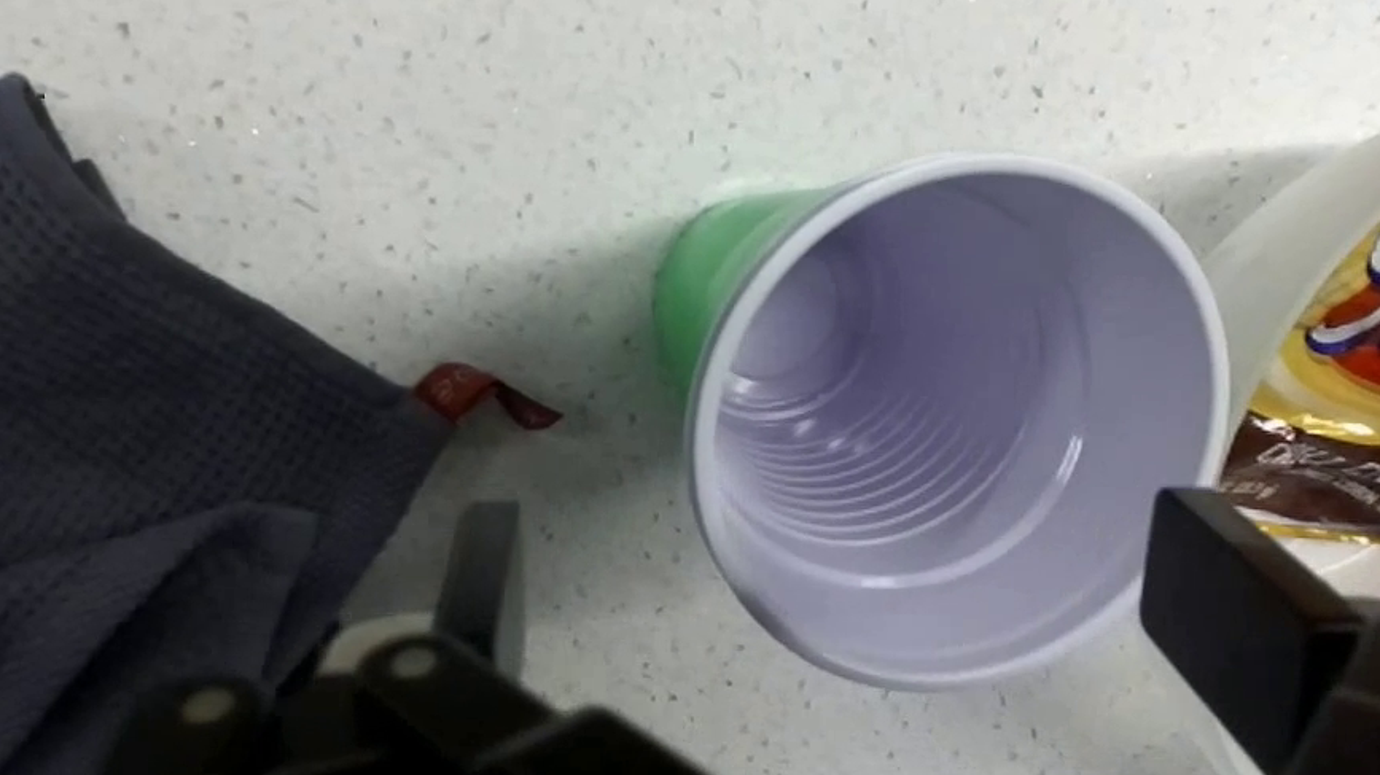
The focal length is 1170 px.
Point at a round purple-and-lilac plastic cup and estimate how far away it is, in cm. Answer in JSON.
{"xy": [943, 325], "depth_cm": 25.9}
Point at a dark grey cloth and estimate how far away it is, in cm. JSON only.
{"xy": [15, 484], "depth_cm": 26.9}
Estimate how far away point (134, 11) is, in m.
0.264
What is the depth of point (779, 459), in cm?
28.6
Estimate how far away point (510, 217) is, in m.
0.291
